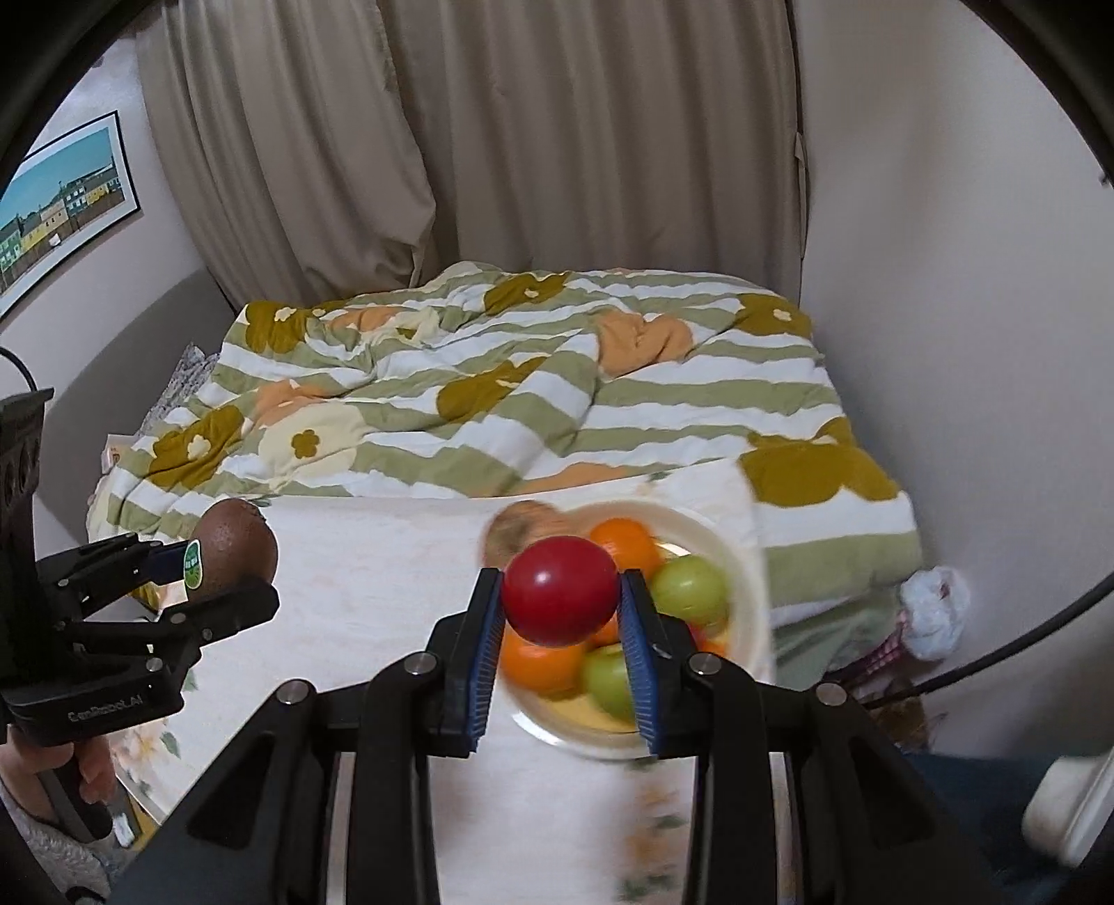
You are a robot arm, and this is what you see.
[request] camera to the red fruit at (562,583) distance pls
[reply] approx. 0.104m
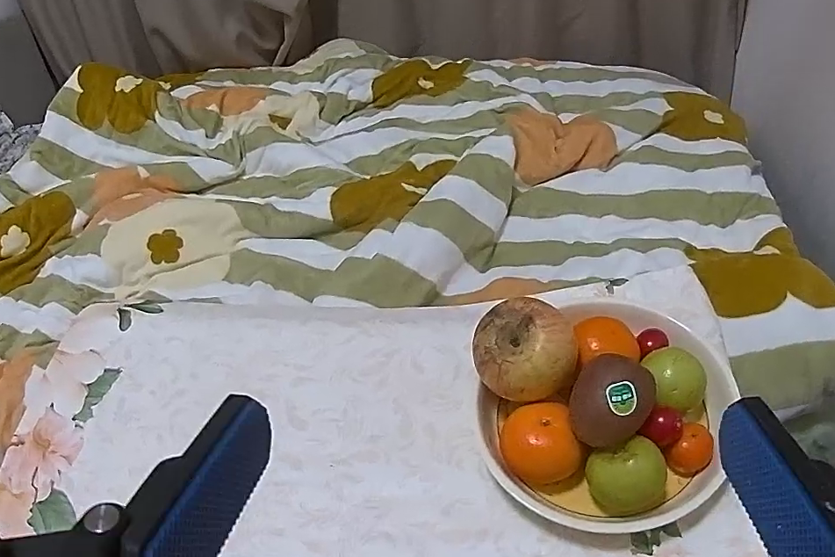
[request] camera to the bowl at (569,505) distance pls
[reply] approx. 0.334m
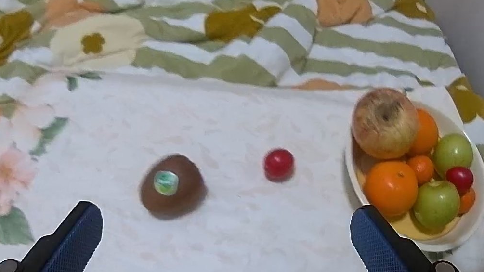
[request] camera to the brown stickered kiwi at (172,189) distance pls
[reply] approx. 0.256m
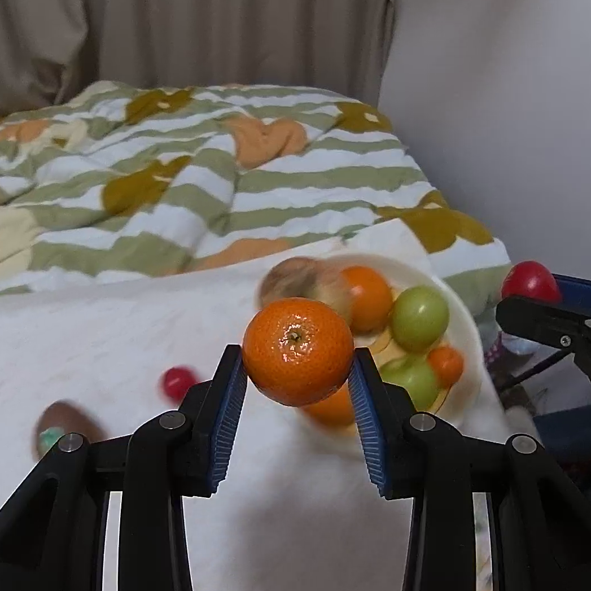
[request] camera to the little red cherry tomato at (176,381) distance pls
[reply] approx. 0.243m
